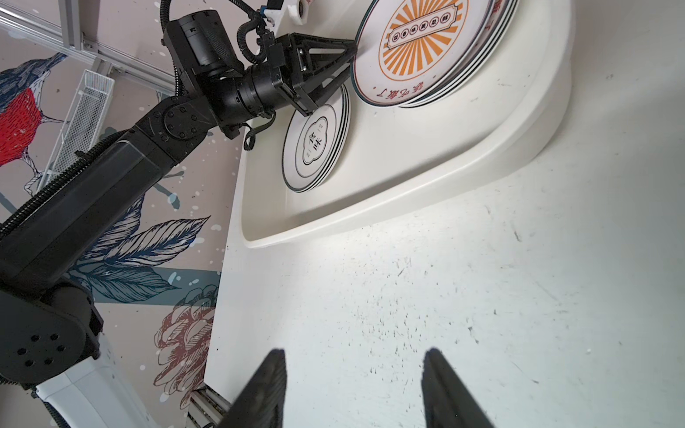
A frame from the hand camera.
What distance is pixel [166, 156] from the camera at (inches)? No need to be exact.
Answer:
13
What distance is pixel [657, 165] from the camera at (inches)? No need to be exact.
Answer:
7
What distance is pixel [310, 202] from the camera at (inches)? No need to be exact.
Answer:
19
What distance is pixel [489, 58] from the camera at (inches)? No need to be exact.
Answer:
10
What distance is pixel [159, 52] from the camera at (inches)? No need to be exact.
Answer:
29
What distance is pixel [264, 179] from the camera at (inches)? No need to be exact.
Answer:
20
